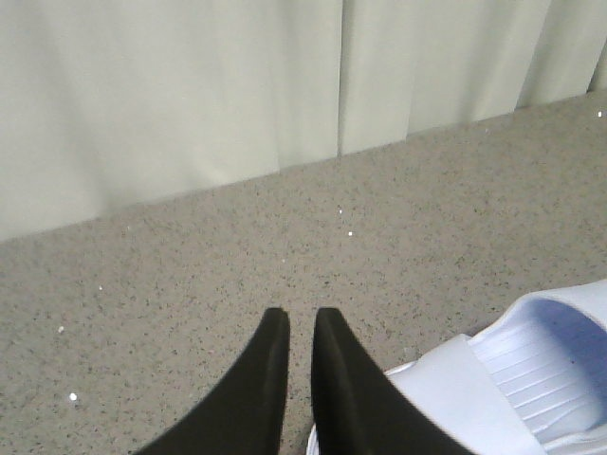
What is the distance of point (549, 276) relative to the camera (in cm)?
41.7

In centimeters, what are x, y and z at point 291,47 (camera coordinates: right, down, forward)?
(-1.1, -14.3, 41.7)

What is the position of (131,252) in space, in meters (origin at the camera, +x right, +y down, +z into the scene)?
(-0.154, 0.039, 0.420)

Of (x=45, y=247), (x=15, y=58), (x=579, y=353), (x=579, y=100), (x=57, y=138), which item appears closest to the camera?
(x=579, y=353)

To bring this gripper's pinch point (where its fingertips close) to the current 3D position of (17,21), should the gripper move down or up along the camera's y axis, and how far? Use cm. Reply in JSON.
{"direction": "up", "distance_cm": 16.1}

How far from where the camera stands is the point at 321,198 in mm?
480

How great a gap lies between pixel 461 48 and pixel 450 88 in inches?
1.92

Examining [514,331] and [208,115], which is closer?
[514,331]

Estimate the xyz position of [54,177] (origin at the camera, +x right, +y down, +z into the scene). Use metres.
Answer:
(-0.214, -0.027, 0.405)

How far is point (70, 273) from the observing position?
40.1 cm

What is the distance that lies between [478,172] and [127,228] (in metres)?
0.372

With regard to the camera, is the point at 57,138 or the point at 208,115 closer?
the point at 57,138

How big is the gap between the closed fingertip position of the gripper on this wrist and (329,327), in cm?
1.9

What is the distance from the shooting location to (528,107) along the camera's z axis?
2.047 feet

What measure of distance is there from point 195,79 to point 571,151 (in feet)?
1.440

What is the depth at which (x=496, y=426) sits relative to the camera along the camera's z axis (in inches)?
10.20

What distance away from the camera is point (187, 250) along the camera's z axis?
42.3cm

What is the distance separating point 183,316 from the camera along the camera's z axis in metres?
0.374

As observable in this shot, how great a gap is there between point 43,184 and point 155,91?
12.6 centimetres

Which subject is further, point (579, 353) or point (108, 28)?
point (108, 28)

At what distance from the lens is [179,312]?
376 mm

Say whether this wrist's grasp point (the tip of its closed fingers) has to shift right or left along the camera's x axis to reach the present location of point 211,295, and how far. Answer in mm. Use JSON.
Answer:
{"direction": "left", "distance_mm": 76}

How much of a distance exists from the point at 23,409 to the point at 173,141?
0.780ft

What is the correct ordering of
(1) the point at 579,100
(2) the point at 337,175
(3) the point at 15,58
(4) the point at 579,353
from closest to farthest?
(4) the point at 579,353
(3) the point at 15,58
(2) the point at 337,175
(1) the point at 579,100

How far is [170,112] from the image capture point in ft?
1.351

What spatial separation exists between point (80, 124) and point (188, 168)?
10.4 centimetres

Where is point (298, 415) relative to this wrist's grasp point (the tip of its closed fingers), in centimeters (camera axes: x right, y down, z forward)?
(-0.4, 10.8, 20.5)
